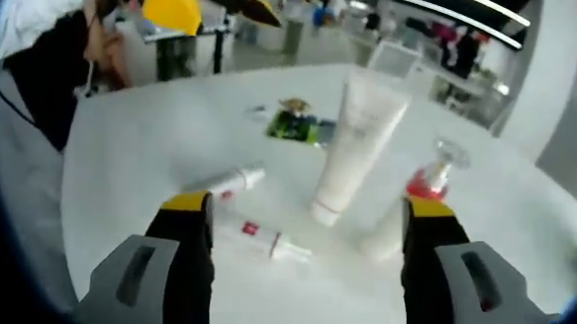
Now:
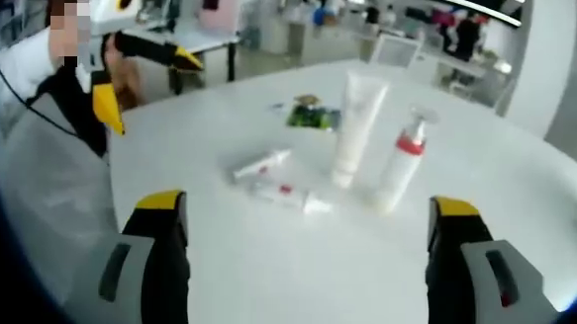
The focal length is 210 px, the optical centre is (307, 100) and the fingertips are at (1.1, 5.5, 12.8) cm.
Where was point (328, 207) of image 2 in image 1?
[305, 256]
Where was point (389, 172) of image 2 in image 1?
[387, 220]
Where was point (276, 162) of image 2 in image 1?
[245, 186]
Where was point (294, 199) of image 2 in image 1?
[260, 241]
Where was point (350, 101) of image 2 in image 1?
[350, 112]
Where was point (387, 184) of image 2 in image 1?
[382, 233]
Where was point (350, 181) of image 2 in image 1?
[336, 220]
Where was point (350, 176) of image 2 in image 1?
[337, 215]
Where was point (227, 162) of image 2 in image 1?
[185, 178]
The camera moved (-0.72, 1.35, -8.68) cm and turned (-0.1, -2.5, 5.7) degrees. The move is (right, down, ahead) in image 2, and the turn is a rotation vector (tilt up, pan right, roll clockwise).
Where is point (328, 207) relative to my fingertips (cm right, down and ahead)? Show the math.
Match in image 1: (305, 256)
Lens distortion: too large to triangulate
Depth by eye ≈ 26.1 cm
Right of the camera ≈ 2.8 cm
Down from the camera ≈ 14.7 cm
Offset = (right, down, depth) - fingertips = (2.8, 14.7, 26.1) - (1.1, 5.5, 12.8) = (1.7, 9.2, 13.3) cm
Between the fingers? no
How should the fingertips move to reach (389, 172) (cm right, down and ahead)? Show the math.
Match in image 1: (387, 220)
Lens distortion: too large to triangulate
Depth by eye ≈ 25.2 cm
Right of the camera ≈ 10.8 cm
Down from the camera ≈ 9.5 cm
Offset = (right, down, depth) - fingertips = (10.8, 9.5, 25.2) - (1.1, 5.5, 12.8) = (9.7, 4.0, 12.4) cm
Between the fingers? no
